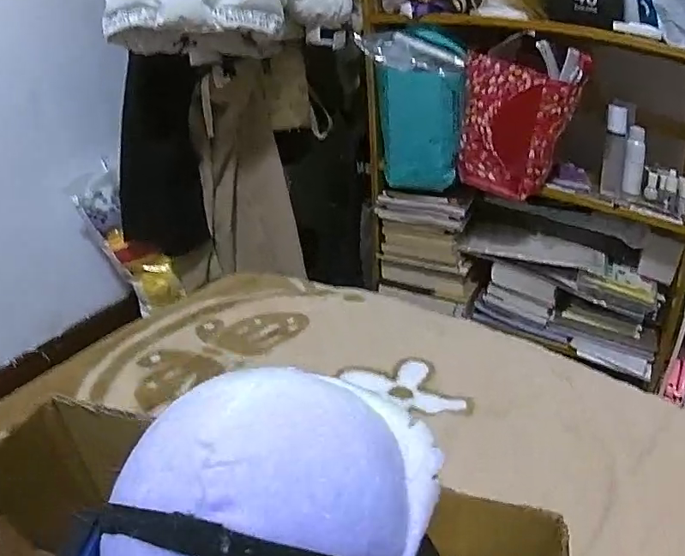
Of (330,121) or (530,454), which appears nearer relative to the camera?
(530,454)

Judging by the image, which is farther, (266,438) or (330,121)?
(330,121)

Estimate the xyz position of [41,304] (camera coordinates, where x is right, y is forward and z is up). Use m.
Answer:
(-0.713, 1.124, -0.041)

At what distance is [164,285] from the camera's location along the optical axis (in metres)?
1.177

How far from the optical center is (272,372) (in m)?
0.112

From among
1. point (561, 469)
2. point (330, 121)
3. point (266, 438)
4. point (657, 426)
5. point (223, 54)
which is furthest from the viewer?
point (330, 121)

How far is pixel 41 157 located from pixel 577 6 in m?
1.143

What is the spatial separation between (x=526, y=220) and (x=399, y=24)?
1.562 ft

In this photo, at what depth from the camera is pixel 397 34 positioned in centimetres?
97.0

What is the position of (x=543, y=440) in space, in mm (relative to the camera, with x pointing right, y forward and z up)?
(154, 362, -113)

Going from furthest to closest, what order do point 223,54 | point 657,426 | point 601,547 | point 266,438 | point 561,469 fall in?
1. point 223,54
2. point 657,426
3. point 561,469
4. point 601,547
5. point 266,438

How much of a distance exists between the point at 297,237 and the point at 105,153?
512 millimetres

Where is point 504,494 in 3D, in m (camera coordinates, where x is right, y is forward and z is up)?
(0.110, 0.314, -0.134)

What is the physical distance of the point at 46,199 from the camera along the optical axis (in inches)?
42.34

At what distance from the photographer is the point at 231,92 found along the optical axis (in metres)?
1.027

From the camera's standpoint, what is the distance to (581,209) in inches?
39.29

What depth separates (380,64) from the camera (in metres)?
0.969

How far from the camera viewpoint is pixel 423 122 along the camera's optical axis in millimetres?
984

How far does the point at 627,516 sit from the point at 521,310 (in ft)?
2.693

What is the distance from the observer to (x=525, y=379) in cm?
43.5

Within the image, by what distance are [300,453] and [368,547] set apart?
0.021 m

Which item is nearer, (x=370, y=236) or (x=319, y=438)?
(x=319, y=438)

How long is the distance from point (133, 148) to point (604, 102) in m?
1.001
